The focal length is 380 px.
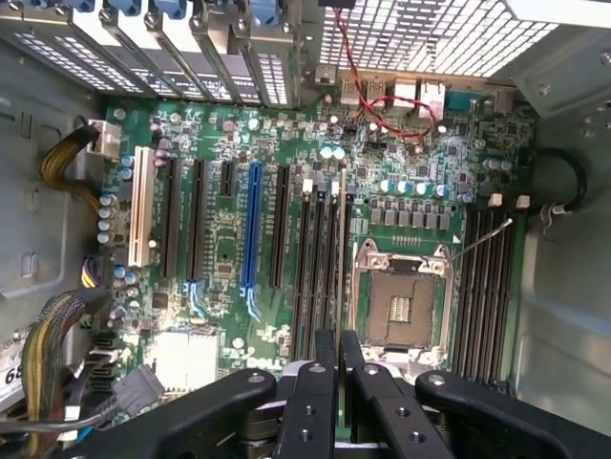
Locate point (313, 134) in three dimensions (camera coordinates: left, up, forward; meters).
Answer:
(-0.007, 0.073, 0.277)

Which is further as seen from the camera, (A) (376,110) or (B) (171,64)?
(A) (376,110)

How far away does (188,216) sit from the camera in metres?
0.277

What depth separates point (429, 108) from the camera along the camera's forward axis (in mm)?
247

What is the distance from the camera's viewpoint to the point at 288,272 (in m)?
0.282

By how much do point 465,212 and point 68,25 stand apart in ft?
0.876

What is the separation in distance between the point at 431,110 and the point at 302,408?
0.218m

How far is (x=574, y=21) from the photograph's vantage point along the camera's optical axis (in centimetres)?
14.5

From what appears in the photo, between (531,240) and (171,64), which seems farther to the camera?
(531,240)

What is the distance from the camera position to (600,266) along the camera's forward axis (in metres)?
0.217

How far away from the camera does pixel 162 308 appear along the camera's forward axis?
28.1 cm

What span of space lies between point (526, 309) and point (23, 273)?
13.31 inches

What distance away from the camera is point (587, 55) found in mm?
175

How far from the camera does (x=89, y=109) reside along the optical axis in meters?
0.264

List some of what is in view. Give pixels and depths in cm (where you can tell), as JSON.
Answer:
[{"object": "ram", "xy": [341, 239]}, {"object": "CPU socket", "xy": [401, 306], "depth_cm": 28.3}]

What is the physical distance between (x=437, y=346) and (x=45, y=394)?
257mm

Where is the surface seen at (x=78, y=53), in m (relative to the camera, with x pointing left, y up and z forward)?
(0.121, 0.097, 0.199)
